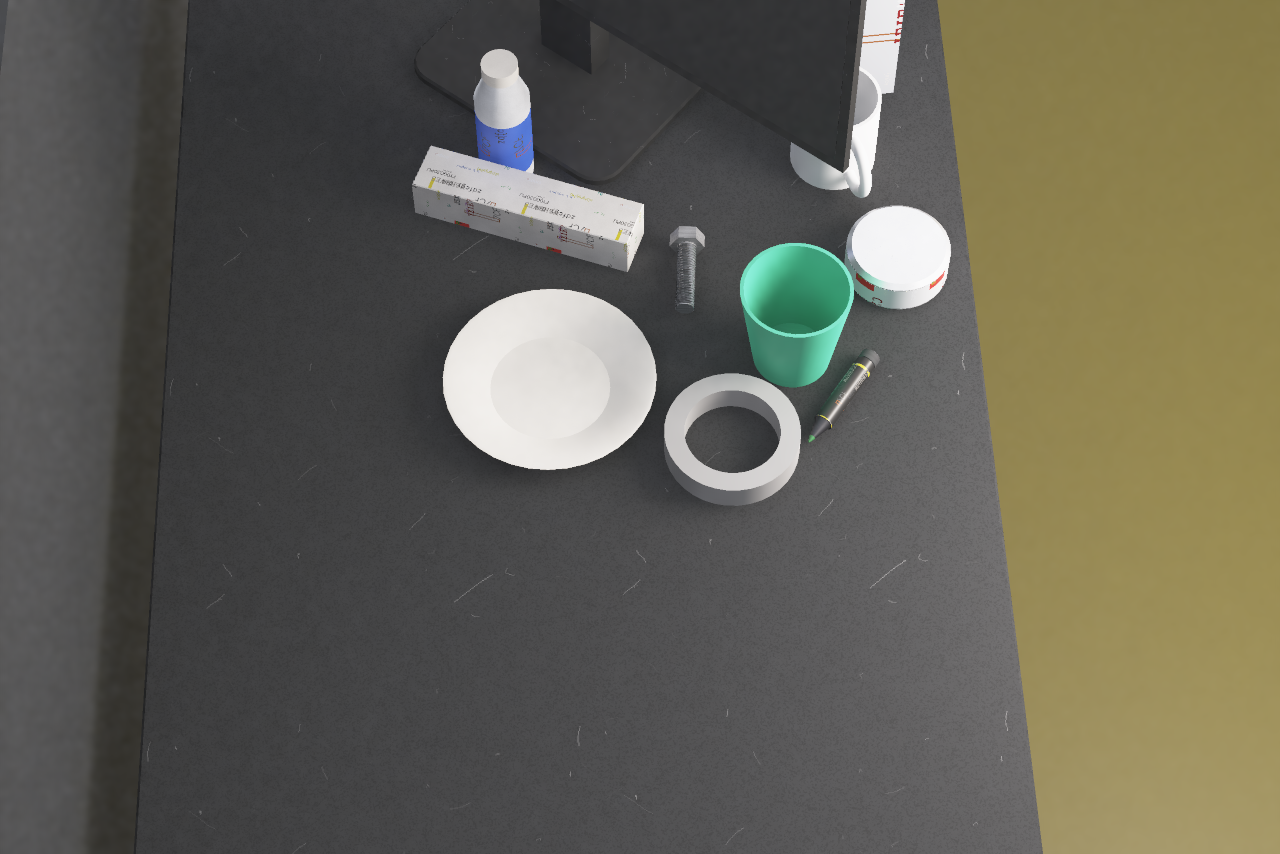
The cup @ (795,306): less than 1m from camera?
No.
Please identify which of the can @ (897,257) and the spot at (1001,145) is nearest the camera.
The can @ (897,257).
What depth does the camera see the spot at (648,65) at, in meters?
2.30m.
